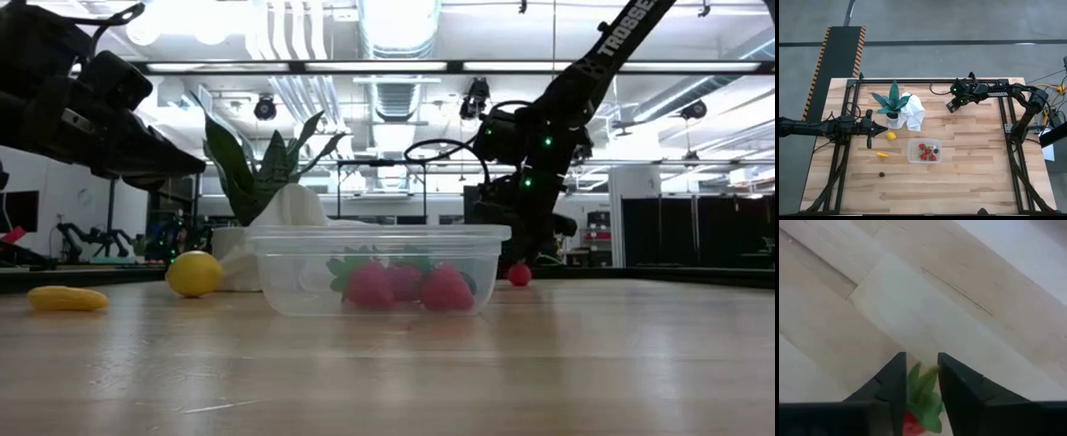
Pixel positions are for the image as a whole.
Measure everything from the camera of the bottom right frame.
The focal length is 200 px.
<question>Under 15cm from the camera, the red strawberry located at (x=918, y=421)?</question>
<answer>Yes</answer>
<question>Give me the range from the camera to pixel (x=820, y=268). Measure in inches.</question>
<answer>4.9</answer>
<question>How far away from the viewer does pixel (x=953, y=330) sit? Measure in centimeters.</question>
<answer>12.9</answer>
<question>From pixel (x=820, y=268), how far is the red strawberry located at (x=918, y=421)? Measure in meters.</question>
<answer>0.113</answer>
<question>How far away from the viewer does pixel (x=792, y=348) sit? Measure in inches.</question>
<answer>4.7</answer>
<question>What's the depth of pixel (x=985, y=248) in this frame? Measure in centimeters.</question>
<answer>13.3</answer>
